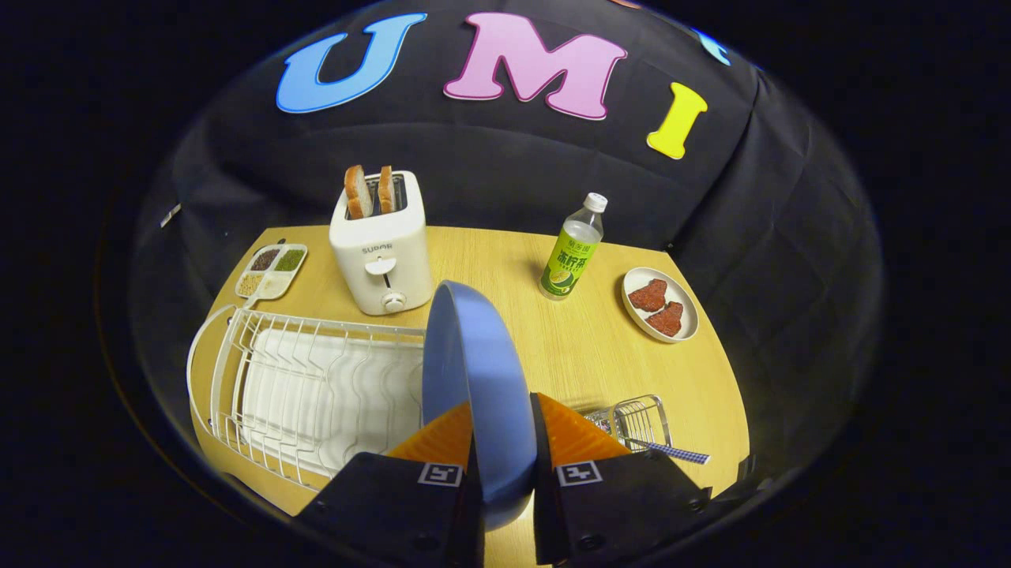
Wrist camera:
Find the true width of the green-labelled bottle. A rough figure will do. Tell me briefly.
Width-wise, the green-labelled bottle comes in at 2 inches.
